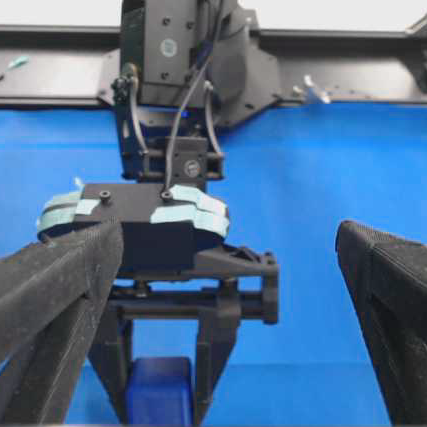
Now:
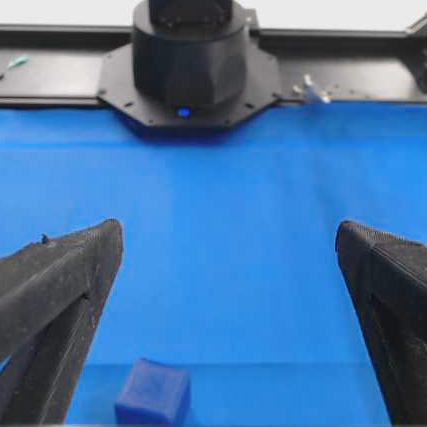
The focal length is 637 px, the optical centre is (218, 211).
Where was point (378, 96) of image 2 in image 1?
[378, 96]
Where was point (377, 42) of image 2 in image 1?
[377, 42]
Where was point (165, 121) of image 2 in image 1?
[165, 122]
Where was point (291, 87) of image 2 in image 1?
[291, 87]
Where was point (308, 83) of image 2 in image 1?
[308, 83]
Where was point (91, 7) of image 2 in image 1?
[91, 8]
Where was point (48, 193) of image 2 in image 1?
[47, 193]
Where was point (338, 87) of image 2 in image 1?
[338, 87]
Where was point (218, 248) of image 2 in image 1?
hidden
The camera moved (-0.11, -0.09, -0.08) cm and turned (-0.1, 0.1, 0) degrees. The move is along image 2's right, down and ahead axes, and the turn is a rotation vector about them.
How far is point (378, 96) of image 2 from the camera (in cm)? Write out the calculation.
Same point in image 1: (378, 96)
Lens distortion: small
Without the rotation = (378, 96) rotated by (0.1, -0.1, 0) degrees = (377, 95)
Parallax in x = 377 − 378 = -1 px, too small to triangulate
Depth ≈ 75.0 cm
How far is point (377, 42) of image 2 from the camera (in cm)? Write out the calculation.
Same point in image 1: (377, 42)
Lens distortion: small
Without the rotation = (377, 42) rotated by (0.1, -0.1, 0) degrees = (376, 41)
Parallax in x = 376 − 377 = -1 px, too small to triangulate
Depth ≈ 83.1 cm
